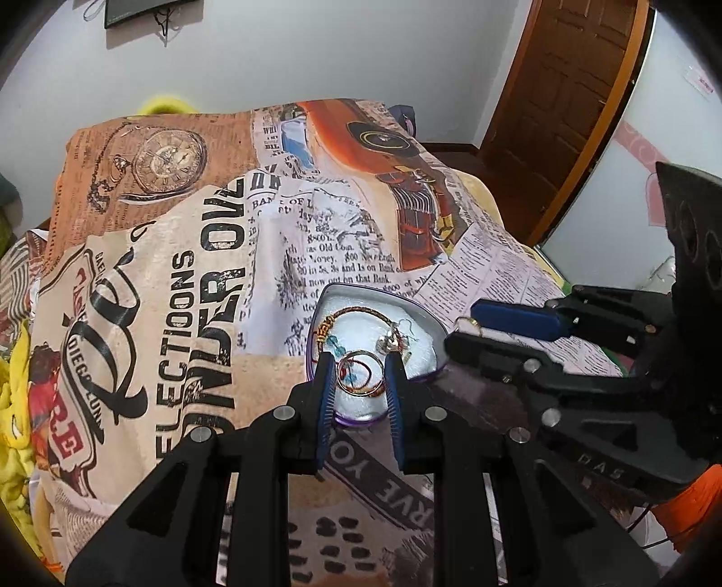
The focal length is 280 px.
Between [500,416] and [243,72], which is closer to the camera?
[500,416]

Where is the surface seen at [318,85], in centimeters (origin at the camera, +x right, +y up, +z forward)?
(-20.7, 96.8, 103.3)

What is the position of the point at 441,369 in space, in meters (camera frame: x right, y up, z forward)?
(0.054, -0.053, 0.178)

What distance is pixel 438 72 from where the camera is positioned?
48.20 inches

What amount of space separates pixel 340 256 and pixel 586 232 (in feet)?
3.870

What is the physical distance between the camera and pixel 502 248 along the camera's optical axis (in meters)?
0.306

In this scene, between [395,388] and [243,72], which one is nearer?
[395,388]

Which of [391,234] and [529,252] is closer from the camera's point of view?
[391,234]

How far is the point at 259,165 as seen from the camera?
0.369 m

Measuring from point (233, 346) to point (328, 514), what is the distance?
0.124 metres

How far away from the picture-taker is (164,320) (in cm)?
17.5

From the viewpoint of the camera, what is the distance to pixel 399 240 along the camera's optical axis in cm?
27.4

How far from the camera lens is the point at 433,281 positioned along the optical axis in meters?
0.254

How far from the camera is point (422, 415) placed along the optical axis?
0.077 metres

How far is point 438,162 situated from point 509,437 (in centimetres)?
50.8

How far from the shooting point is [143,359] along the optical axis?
0.490 ft

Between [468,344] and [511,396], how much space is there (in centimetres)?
10.9

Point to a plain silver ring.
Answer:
[361,373]
